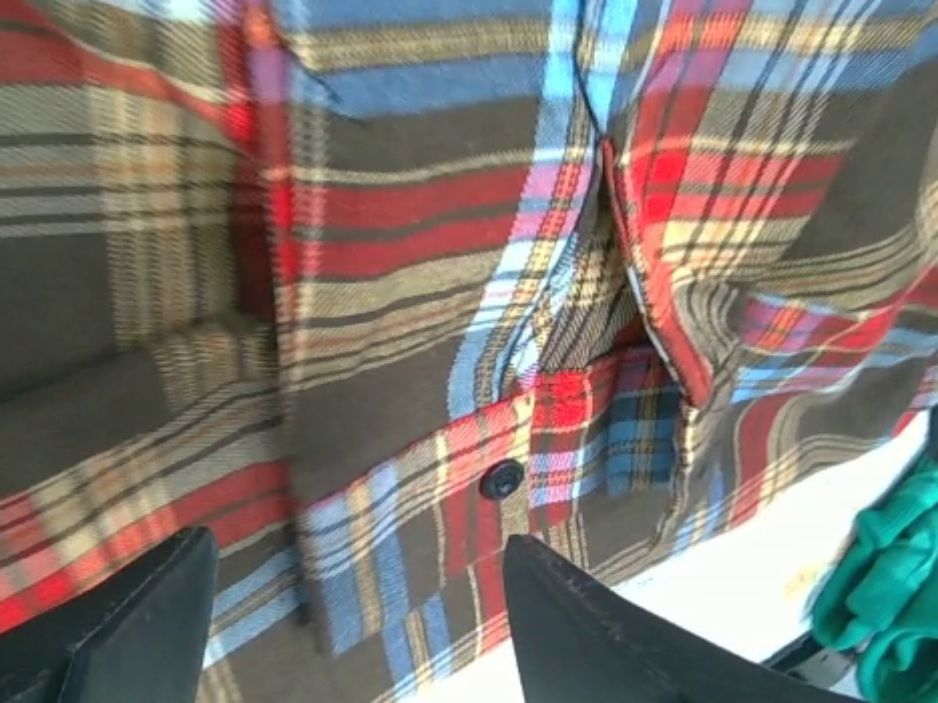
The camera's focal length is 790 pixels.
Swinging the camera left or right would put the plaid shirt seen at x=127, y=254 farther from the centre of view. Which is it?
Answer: right
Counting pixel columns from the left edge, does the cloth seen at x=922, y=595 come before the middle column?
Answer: no
